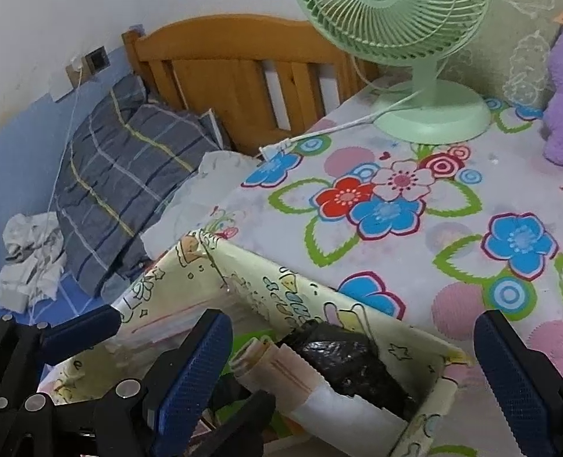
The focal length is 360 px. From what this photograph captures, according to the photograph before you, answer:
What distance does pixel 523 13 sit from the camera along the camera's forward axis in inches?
13.61

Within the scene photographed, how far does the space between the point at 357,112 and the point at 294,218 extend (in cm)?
22.6

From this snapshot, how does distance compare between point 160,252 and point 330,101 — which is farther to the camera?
point 330,101

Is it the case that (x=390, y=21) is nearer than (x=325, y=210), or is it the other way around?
(x=390, y=21)

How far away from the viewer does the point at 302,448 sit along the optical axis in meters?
0.181

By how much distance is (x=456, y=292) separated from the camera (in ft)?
0.878

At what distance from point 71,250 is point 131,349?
2.514 feet

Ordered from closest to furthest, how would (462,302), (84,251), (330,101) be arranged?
(462,302) → (330,101) → (84,251)

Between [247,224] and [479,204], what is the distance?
0.809 feet

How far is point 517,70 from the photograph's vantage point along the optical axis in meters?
0.410

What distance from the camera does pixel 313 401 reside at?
153 millimetres

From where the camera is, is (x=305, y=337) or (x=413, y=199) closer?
(x=305, y=337)

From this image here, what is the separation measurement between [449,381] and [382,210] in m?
0.236

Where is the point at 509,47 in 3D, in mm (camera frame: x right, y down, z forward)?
(320, -269, 397)

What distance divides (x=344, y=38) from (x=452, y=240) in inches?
9.73

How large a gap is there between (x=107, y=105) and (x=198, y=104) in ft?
1.127

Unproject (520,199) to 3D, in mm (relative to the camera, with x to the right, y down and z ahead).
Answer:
(247, -30, 313)

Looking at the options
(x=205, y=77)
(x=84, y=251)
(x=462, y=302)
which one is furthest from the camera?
(x=205, y=77)

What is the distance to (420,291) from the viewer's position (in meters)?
0.278

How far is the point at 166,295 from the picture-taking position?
0.241 m

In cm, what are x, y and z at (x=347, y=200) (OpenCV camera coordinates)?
(7.0, -2.9, 37.6)

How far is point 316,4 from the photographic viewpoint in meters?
0.339

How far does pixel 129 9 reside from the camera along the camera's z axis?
1001 millimetres
